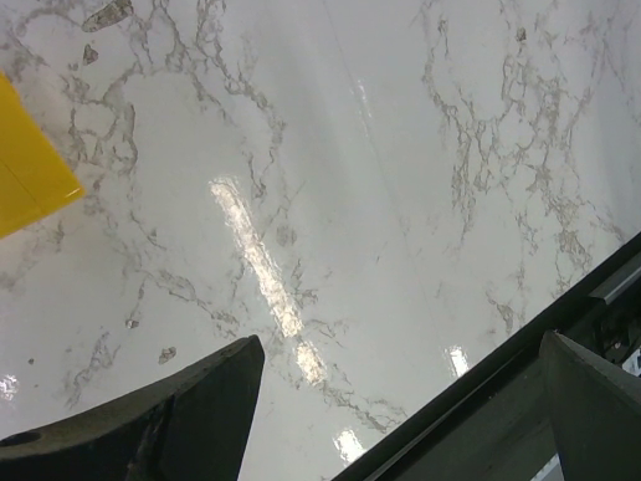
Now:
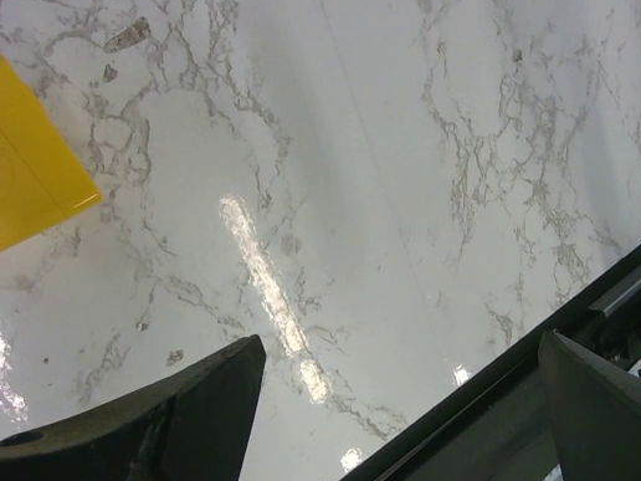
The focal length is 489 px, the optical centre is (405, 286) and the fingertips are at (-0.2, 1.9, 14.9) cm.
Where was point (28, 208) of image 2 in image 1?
[7, 203]
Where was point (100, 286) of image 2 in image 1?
[86, 282]
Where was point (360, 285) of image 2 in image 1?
[359, 276]
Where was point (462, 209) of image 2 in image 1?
[463, 196]
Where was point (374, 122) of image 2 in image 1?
[373, 106]
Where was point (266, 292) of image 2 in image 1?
[261, 285]
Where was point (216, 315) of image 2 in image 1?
[210, 310]
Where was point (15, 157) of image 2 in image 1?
out of view
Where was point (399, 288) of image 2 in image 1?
[398, 279]
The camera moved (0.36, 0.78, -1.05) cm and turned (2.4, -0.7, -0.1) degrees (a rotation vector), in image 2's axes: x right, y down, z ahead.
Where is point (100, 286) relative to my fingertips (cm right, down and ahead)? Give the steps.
In image 1: (86, 282)
Lens distortion: small
With the camera's turn undone = (86, 282) rotated by (-2.4, 0.7, 0.1) degrees = (94, 302)
Disparity in y = 302 - 286 = 16 px
Pixels from centre = 302 - 286 = 16 px
Depth = (focal length * move down - pixels from centre * move ahead) / disparity = (489 * 0.78 - 16 * (-1.05)) / 16 = (381.42 - (-16.8)) / 16 = 398.22 / 16 = 24.9 cm
Right of the camera ~ -15.7 cm
Down from the camera ~ 0.0 cm
Offset = (right, down, depth) - fingertips = (-15.7, 0.0, 24.9) - (-0.2, 1.9, 14.9) = (-15.5, -1.9, 10.0) cm
Would closing now pinch that exact spot? no
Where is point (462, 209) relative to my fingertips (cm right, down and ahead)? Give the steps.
In image 1: (463, 196)
Lens distortion: small
With the camera's turn undone = (463, 196) rotated by (-2.4, 0.7, 0.1) degrees = (469, 217)
Disparity in y = 217 - 209 = 8 px, too small to triangulate
Estimated depth ~ 37.9 cm
Right of the camera = (x - centre x) * depth / focal length = (462 - 405) * 37.9 / 489 = 4.4 cm
Down from the camera = (y - centre y) * depth / focal length = (209 - 286) * 37.9 / 489 = -6.0 cm
Offset = (right, down, depth) - fingertips = (4.4, -6.0, 37.9) - (-0.2, 1.9, 14.9) = (4.6, -7.9, 23.0) cm
Would closing now pinch that exact spot? no
